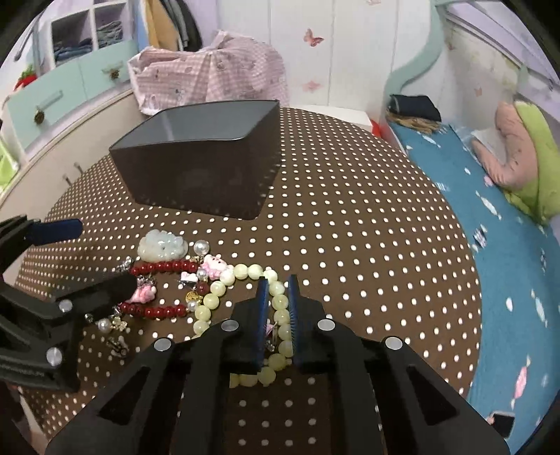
From where this photo was taken, how far away is the dark box located at (203, 175)? No need to be exact. Tell me briefly.
Depth: 15 centimetres.

From where this photo was taken, how far away is the spot at (96, 194)? No need to be exact. Tell me briefly.
Depth: 22 centimetres.

From where this photo was taken, how far away is the spot at (282, 103)? No need to be exact. Tell me briefly.
Depth: 114 centimetres.

From where this photo was taken, how far away is the spot at (299, 52)? No need to be exact. Tell me briefly.
Depth: 104 centimetres.

From where this photo was taken, how far away is the spot at (306, 295)? No need to be exact. Tell me briefly.
Depth: 13 centimetres.

From where this photo was taken, how far away is the spot at (313, 114)? No need to be exact. Tell me briefly.
Depth: 32 centimetres.

Does the gap between the lens and the spot at (417, 241) exceed 20 centimetres?
No

